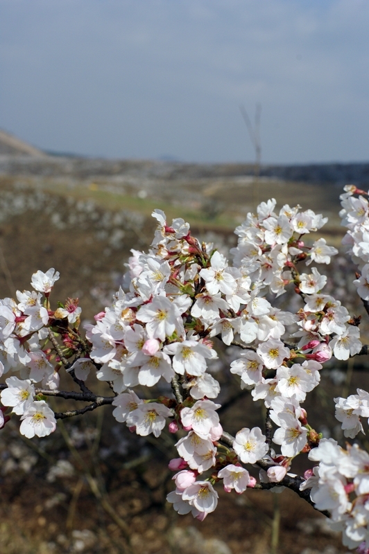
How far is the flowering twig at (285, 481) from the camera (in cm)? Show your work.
Edges: (222, 436), (329, 516)
Actual size ~ 11.6 cm
Size in the image = sqrt((329 - 222)**2 + (516 - 436)**2) = 134 px
Focal length ~ 1150 px
Distance = focal length * actual size / size in the image = 1150 * 11.6 / 134 = 99.6 cm
